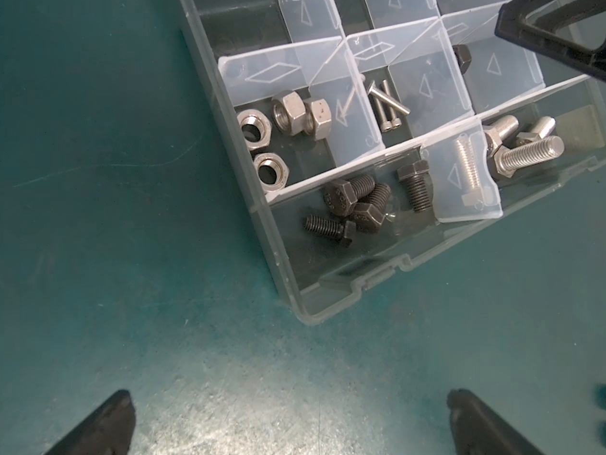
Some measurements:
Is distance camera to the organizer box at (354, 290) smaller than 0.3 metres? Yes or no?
yes
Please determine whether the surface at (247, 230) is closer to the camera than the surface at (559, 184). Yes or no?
yes
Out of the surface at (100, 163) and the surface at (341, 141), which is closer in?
the surface at (100, 163)
